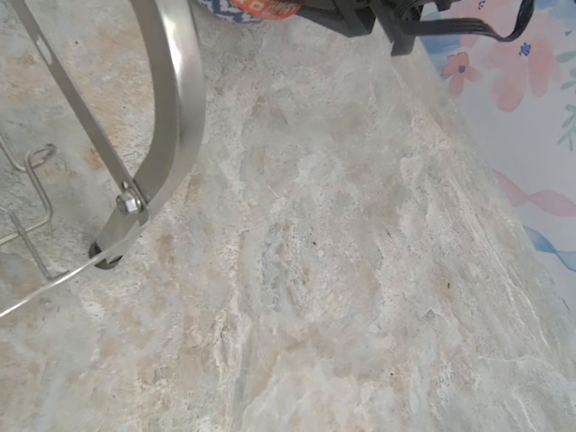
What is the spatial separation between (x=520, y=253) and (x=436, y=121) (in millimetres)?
150

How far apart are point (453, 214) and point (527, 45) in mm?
211

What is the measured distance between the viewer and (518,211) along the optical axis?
574 mm

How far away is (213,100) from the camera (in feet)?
1.038

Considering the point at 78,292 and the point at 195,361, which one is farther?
the point at 195,361

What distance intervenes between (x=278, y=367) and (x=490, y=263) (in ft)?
0.844

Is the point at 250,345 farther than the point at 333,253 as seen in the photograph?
No

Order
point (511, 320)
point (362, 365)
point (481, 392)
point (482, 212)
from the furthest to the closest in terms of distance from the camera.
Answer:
point (482, 212), point (511, 320), point (481, 392), point (362, 365)

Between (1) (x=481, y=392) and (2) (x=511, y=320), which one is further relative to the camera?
(2) (x=511, y=320)

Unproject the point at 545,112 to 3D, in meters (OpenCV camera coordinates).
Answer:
(0.278, -0.105, 0.519)

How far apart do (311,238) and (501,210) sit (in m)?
0.253

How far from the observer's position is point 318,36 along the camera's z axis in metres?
0.405

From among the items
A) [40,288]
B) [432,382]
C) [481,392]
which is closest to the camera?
[40,288]

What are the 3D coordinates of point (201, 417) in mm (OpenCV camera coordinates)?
(-47, 101, 244)

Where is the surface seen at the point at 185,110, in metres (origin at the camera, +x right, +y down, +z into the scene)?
(-0.031, -0.030, 0.137)

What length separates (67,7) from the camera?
27.5 cm

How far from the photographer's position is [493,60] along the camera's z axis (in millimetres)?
537

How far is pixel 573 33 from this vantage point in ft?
1.570

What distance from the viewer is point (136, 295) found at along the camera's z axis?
244mm

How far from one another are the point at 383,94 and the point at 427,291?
0.171 metres

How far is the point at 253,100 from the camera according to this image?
337 millimetres

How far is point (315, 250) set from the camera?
0.325 metres

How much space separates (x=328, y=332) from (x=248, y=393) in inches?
2.80
